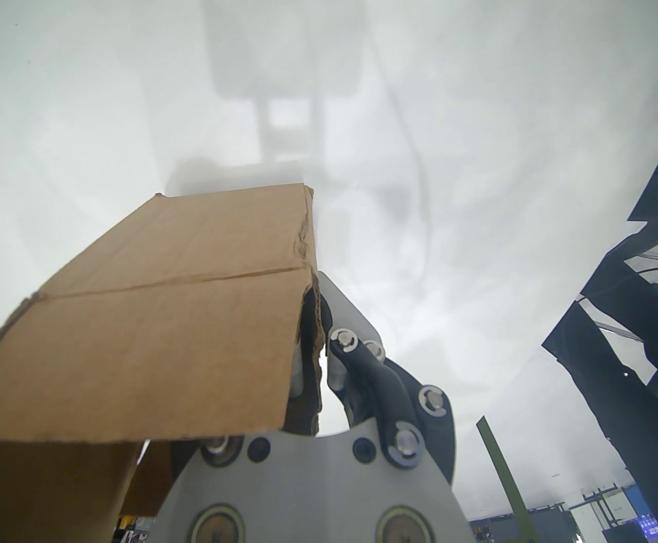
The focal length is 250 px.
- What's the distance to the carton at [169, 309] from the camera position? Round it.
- 0.06 m
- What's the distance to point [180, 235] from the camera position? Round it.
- 0.09 m
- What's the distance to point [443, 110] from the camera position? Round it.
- 0.12 m
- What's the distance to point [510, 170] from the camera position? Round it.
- 0.14 m
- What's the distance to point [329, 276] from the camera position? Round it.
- 0.18 m
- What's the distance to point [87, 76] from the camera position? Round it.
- 0.10 m
